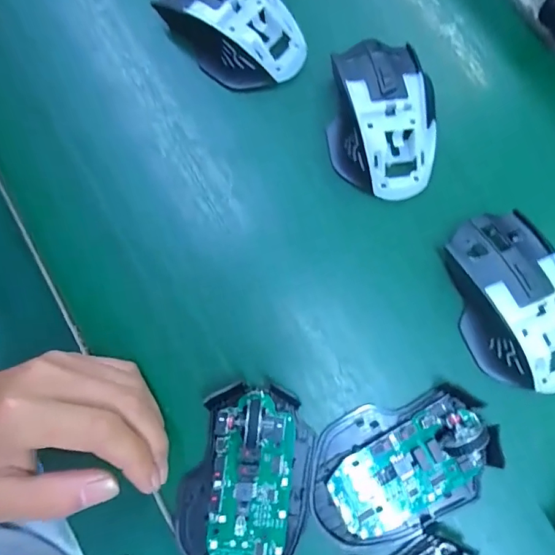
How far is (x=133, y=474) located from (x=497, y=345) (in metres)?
0.22

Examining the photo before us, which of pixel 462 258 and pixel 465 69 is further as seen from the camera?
pixel 465 69

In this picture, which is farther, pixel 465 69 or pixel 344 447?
pixel 465 69

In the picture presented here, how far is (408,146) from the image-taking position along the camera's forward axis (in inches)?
11.52

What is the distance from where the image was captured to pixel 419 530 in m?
0.27

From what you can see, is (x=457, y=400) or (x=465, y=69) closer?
(x=457, y=400)

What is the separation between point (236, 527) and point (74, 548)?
19.0 cm

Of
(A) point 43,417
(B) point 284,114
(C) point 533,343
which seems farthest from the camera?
(B) point 284,114

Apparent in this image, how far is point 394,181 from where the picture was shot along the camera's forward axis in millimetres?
297

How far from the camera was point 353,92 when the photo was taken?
28.5cm

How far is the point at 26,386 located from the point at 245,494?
0.13 meters

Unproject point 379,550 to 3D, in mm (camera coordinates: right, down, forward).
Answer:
(60, 160, 271)

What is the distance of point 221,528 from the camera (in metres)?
0.27

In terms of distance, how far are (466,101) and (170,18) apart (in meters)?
0.23

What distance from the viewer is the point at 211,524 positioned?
27.1 cm

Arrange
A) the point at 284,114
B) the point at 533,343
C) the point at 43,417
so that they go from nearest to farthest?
the point at 43,417 → the point at 533,343 → the point at 284,114

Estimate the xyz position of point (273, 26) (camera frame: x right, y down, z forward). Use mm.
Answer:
(-2, -178, 308)

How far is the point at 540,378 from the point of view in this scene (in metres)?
0.27

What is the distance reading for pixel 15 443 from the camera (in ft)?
0.73

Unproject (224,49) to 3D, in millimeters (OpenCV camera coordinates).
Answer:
(-36, -154, 298)

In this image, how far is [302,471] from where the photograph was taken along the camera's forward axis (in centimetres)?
28.0

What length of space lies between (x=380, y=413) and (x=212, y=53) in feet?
0.88

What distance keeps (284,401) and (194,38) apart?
254 mm
